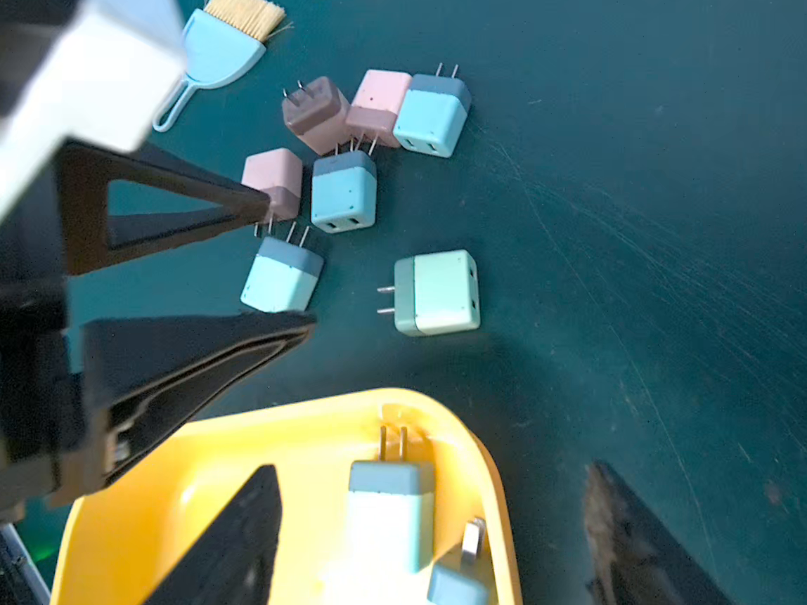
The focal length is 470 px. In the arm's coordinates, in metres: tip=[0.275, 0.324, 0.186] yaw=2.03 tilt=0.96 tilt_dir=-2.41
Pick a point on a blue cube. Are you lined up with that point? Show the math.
Blue cube: pixel (344, 173)
Where the gripper would land, going straight down: (544, 487)
Offset right in the picture ≈ -0.112 m
Offset up in the picture ≈ 0.179 m
Picture right, in the arm's axes = (cos(yaw), sin(yaw)) = (cos(2.03), sin(2.03)) = (-0.443, 0.896)
Picture up, in the arm's axes = (-sin(yaw), cos(yaw)) = (-0.896, -0.443)
Move = offset right · picture right + offset up · picture up = -0.112 · (-0.443, 0.896) + 0.179 · (-0.896, -0.443) = (-0.111, -0.180) m
New position = tip + move = (0.275, 0.324) + (-0.111, -0.180) = (0.164, 0.144) m
Length of the move = √((-0.111)² + (-0.180)²) = 0.211 m
Lined up (within 0.02 m)? 0.211 ≥ 0.02, so no
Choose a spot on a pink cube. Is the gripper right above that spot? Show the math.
Pink cube: pixel (274, 171)
Where the gripper would land, going straight down: (544, 487)
Offset right in the picture ≈ -0.173 m
Offset up in the picture ≈ 0.195 m
Picture right, in the arm's axes = (cos(yaw), sin(yaw)) = (cos(2.03), sin(2.03)) = (-0.443, 0.896)
Picture up, in the arm's axes = (-sin(yaw), cos(yaw)) = (-0.896, -0.443)
Move = offset right · picture right + offset up · picture up = -0.173 · (-0.443, 0.896) + 0.195 · (-0.896, -0.443) = (-0.098, -0.241) m
New position = tip + move = (0.275, 0.324) + (-0.098, -0.241) = (0.177, 0.083) m
Length of the move = √((-0.098)² + (-0.241)²) = 0.260 m
Lined up (within 0.02 m)? 0.260 ≥ 0.02, so no
